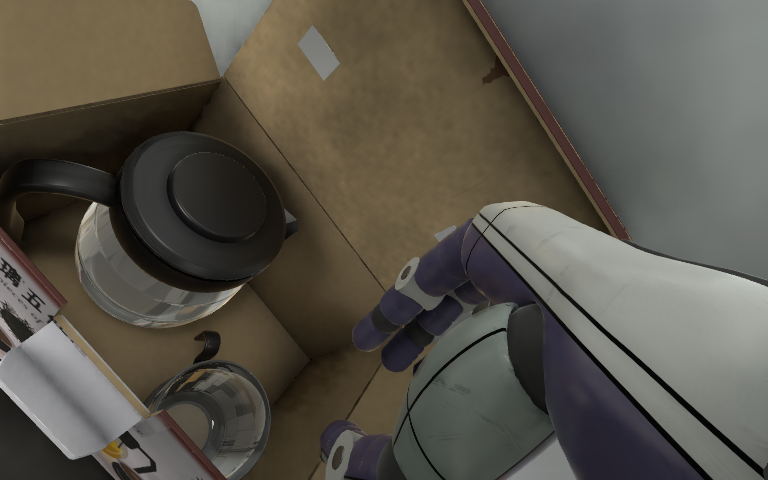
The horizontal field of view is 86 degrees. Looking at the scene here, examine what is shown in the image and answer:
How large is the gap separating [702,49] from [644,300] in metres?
0.163

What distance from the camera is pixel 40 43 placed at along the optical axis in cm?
17.2

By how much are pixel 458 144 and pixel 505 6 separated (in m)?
0.065

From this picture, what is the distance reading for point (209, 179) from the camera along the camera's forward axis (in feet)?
0.744

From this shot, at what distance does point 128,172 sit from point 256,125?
0.282 feet

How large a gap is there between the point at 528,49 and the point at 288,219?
6.93 inches

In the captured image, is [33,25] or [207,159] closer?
[33,25]

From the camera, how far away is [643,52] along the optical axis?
0.175 m

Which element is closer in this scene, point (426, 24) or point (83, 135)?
point (426, 24)

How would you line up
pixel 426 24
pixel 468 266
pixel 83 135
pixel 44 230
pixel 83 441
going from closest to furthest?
pixel 468 266 < pixel 83 441 < pixel 426 24 < pixel 83 135 < pixel 44 230

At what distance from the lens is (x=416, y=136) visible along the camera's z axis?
0.723 ft

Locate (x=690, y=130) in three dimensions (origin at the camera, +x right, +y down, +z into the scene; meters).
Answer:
(0.135, -0.048, 0.180)

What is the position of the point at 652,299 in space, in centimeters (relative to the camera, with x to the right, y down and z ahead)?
(4.0, 0.9, 6.1)

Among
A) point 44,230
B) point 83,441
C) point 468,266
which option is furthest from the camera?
point 44,230

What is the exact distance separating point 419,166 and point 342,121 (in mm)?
52

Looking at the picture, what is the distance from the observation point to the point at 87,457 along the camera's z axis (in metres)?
0.234

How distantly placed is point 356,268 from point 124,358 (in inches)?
6.27

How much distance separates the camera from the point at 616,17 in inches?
6.83

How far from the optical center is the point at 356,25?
0.207m

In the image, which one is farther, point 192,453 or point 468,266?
point 192,453

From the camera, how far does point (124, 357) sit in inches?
10.35

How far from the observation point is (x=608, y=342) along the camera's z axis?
61 millimetres

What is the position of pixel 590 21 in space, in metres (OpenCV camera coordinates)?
(0.090, -0.095, 0.178)
